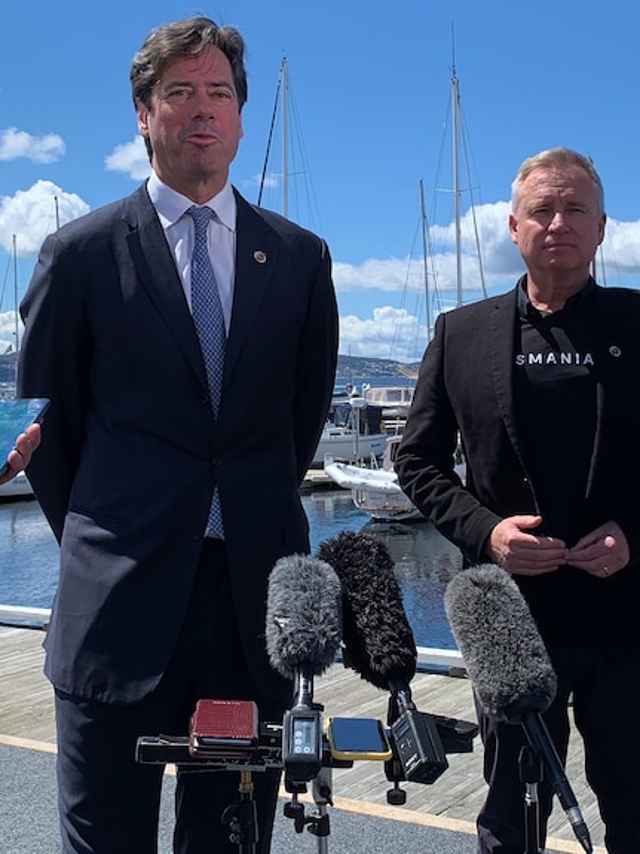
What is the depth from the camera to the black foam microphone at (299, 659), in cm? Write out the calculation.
Opposite edges: (304, 555), (304, 782)
True size across the view: about 37.5 cm
Size in the image = 782 - 555 = 227 px
Focal length: about 1070 px
Depth = focal length * true size / size in the image = 1070 * 37.5 / 227 = 176.8 cm
